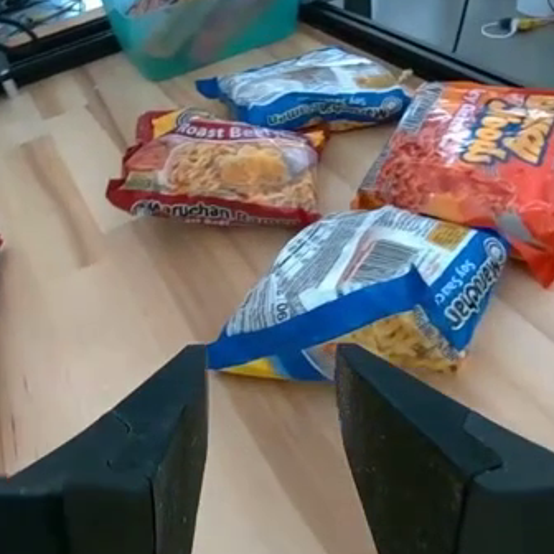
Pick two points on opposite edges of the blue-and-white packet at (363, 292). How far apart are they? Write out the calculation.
Physical span ≈ 12.0 cm
Endpoints: (241, 303), (497, 282)
Span in pixels = √((497 - 241)² + (303 - 282)²) = 257 px
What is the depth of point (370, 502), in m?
0.088
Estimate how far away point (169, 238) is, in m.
0.351
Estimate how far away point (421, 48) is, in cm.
44.9
